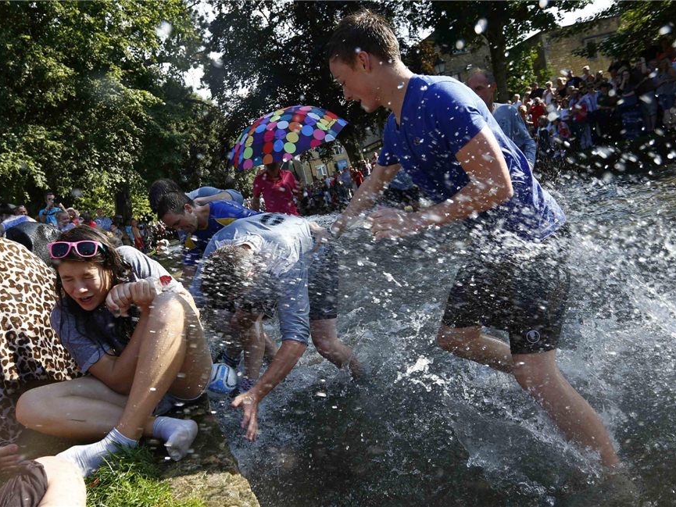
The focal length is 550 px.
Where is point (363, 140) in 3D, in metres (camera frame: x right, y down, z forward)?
(1.18, -5.33, 26.00)

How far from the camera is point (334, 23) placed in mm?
20812

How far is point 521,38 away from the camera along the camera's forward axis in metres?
21.2

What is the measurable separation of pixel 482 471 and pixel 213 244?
188 cm

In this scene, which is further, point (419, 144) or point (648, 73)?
point (648, 73)

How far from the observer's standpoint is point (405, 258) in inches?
254

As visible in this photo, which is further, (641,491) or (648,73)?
(648,73)

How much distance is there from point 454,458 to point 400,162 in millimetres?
1481

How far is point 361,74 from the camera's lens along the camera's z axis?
2.41 metres

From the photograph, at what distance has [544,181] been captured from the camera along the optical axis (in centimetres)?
1039

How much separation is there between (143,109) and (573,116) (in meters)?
16.6

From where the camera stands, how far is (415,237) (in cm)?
751

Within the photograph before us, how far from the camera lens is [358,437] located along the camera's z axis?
9.89 ft

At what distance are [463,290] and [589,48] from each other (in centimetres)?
1927

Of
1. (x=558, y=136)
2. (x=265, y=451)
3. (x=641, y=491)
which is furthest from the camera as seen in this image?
(x=558, y=136)

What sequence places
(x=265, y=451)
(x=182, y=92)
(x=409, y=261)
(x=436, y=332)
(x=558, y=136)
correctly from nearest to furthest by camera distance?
(x=265, y=451) → (x=436, y=332) → (x=409, y=261) → (x=558, y=136) → (x=182, y=92)

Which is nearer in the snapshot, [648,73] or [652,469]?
[652,469]

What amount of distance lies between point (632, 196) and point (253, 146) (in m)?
4.73

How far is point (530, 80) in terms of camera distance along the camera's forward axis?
31398mm

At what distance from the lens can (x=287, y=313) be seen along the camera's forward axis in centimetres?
297

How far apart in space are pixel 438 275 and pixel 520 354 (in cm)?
329

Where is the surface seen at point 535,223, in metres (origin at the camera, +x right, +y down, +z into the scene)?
(0.82, -0.13, 2.31)

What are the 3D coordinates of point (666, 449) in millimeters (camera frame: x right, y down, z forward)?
(1472, 880, 2486)
